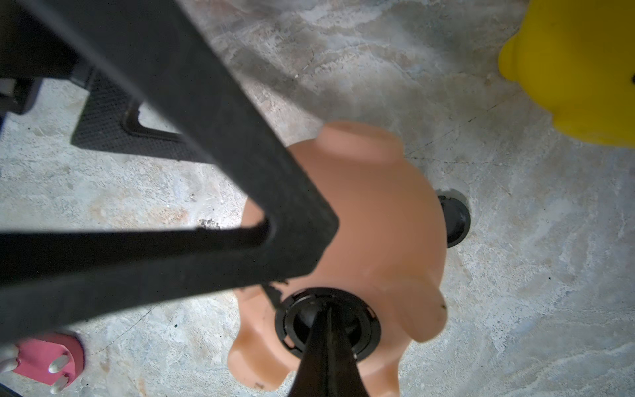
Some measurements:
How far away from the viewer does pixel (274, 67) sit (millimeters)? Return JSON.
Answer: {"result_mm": 164}
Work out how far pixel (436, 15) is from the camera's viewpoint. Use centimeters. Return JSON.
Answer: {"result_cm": 15.1}
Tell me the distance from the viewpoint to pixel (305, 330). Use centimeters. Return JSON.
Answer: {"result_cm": 9.3}
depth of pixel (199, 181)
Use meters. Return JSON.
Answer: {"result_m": 0.182}
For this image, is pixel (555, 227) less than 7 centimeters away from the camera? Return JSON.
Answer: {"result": false}
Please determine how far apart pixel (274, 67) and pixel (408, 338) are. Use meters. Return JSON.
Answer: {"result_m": 0.174}
